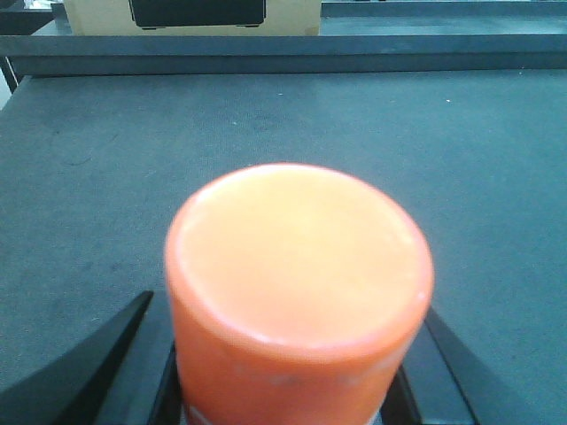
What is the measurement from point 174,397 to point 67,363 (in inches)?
0.89

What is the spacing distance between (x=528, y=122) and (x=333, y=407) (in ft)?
2.78

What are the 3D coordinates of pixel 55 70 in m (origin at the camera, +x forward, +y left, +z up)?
(0.836, 0.412, 0.231)

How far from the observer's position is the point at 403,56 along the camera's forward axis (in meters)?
0.90

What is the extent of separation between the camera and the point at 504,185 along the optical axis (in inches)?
25.47

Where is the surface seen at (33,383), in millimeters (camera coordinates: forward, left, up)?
(73, 40, -32)

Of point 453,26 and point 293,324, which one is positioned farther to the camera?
point 453,26

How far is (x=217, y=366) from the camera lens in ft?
0.24

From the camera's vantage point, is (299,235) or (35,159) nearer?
(299,235)

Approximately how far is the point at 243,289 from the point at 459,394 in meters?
0.04

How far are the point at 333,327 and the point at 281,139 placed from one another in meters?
0.66

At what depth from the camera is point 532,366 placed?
43.6cm

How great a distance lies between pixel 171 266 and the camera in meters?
0.08

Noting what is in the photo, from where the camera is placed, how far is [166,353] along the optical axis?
9.0cm

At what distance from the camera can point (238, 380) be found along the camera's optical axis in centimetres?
7.3

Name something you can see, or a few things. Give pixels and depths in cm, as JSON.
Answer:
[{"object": "large orange cylinder", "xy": [297, 256], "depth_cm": 8.0}]

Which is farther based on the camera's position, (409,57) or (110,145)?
(409,57)

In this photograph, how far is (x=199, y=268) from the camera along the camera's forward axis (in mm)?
77
